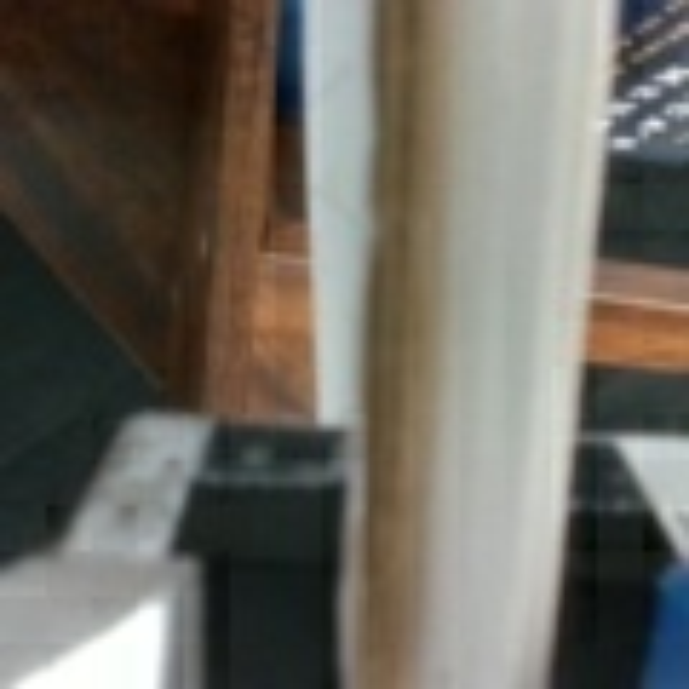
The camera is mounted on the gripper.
Q1. depth from camera for the spot at pixel (x=140, y=129)
A rough figure will do.
A1. roughly 38cm

Q2. farther from camera: the spot at pixel (x=266, y=284) or the spot at pixel (x=284, y=140)?
A2. the spot at pixel (x=284, y=140)

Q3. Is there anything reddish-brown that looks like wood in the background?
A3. Yes, there are reddish-brown, wood-like pieces in the background.

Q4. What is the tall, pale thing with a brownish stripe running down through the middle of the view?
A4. I can't tell exactly what it is, but it looks like a blurry, off-white upright strip or post with a brown band along its left side.

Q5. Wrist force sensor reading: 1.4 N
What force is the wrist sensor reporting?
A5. The wrist force sensor is reporting 1.4 N.

Q6. How far away from the viewer does the spot at pixel (x=146, y=387) sit? A rough figure will do.
A6. roughly 66cm

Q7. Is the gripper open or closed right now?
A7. I can't tell for certain from this photo, because the gripper's fingers aren't clear enough to judge.

